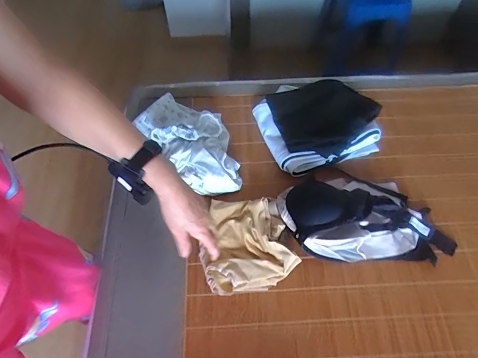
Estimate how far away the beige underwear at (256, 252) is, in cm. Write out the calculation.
Endpoints: (200, 259), (301, 259)
True size ≈ 20.4 cm
Size in the image = 301 - 200 = 101 px
Focal length ≈ 350 px
Distance = focal length · true size / size in the image = 350 · 20.4 / 101 = 70.7 cm
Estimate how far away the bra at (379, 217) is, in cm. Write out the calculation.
Endpoints: (295, 237), (455, 242)
True size ≈ 33.1 cm
Size in the image = √((455 - 295)² + (242 - 237)²) = 160 px
Distance = focal length · true size / size in the image = 350 · 33.1 / 160 = 72.4 cm
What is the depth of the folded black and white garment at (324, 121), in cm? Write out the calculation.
Endpoints: (265, 143), (381, 105)
True size ≈ 29.7 cm
Size in the image = √((381 - 265)² + (143 - 105)²) = 122 px
Distance = focal length · true size / size in the image = 350 · 29.7 / 122 = 85.2 cm
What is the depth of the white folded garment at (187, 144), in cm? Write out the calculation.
Endpoints: (158, 98), (239, 190)
True size ≈ 28.4 cm
Size in the image = √((239 - 158)² + (190 - 98)²) = 123 px
Distance = focal length · true size / size in the image = 350 · 28.4 / 123 = 80.8 cm
